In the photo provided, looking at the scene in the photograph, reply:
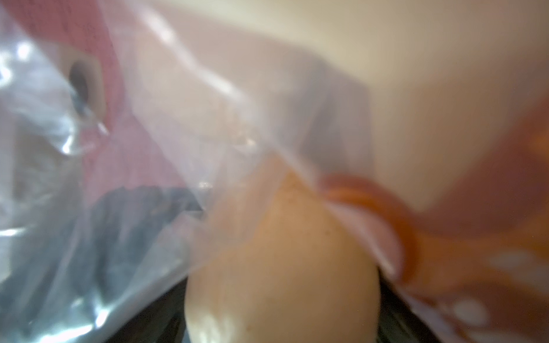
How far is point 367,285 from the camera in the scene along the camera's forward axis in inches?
2.52

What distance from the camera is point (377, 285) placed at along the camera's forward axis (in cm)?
7.7

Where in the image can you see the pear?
(282, 252)

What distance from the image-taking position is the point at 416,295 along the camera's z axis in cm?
6.3

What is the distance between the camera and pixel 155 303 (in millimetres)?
74

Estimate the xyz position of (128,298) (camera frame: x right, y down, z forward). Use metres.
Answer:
(-0.054, 0.044, 0.073)

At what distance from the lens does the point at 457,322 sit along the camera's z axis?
58 mm

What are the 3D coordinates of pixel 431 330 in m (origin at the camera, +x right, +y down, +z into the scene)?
(0.050, 0.047, 0.064)

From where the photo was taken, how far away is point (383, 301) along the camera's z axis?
7.7cm

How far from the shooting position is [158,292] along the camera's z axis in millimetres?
77

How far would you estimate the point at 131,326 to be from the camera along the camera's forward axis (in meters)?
0.07

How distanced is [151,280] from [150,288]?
0.02 meters
